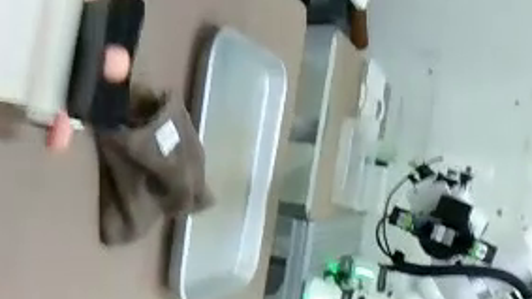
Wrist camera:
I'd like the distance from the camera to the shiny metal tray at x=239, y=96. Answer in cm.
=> Along the camera's viewing axis, the shiny metal tray at x=239, y=96 is 95.7 cm out.
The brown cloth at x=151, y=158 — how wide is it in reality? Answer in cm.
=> The width across the brown cloth at x=151, y=158 works out to 11.1 cm.
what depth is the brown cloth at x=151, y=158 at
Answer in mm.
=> From the lens, the brown cloth at x=151, y=158 is about 650 mm away.
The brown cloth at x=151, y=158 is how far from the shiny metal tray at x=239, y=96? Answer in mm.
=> A straight line from the shiny metal tray at x=239, y=96 to the brown cloth at x=151, y=158 would be 335 mm long.
